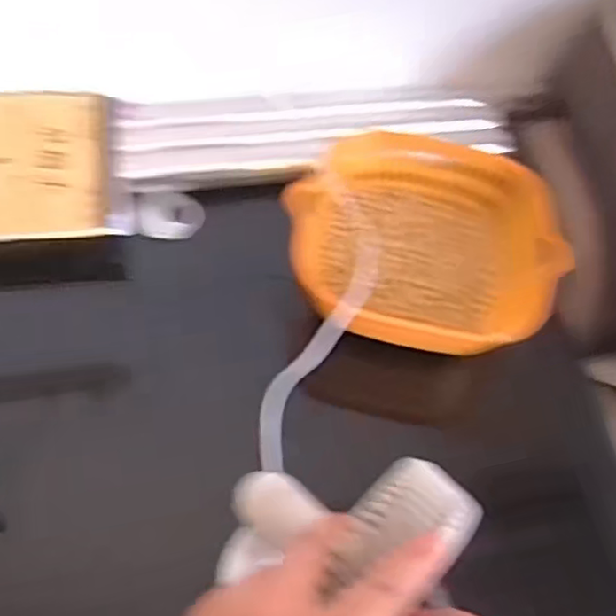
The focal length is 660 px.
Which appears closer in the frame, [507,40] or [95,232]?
[95,232]

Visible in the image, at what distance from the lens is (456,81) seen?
30.02 inches

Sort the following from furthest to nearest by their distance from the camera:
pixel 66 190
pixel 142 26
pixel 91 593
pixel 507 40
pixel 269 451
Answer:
1. pixel 142 26
2. pixel 507 40
3. pixel 91 593
4. pixel 66 190
5. pixel 269 451

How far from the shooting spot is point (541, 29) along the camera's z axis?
2.218 ft

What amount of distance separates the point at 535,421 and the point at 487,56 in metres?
0.40

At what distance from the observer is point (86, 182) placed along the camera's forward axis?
58.0 cm

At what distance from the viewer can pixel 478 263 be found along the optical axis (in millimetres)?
593

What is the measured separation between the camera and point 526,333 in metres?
0.52

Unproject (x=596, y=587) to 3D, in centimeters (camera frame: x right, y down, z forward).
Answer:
(22.6, 21.9, 51.3)

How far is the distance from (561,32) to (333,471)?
0.47 meters

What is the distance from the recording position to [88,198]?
0.57m

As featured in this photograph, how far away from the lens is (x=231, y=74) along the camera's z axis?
101.0 centimetres

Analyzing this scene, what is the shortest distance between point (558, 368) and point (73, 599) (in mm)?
503

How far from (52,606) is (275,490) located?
0.38 metres

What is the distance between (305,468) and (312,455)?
1.4 centimetres

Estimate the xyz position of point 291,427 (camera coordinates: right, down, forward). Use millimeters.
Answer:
(-16, 111, 610)

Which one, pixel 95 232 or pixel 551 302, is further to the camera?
pixel 95 232

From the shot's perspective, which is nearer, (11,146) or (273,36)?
(11,146)

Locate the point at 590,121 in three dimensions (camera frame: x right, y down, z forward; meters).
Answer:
(0.257, -0.168, 0.625)

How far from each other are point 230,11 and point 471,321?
0.64 m

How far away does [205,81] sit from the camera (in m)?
1.01

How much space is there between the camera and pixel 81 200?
56.7cm

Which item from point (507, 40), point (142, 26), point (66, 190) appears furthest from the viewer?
point (142, 26)
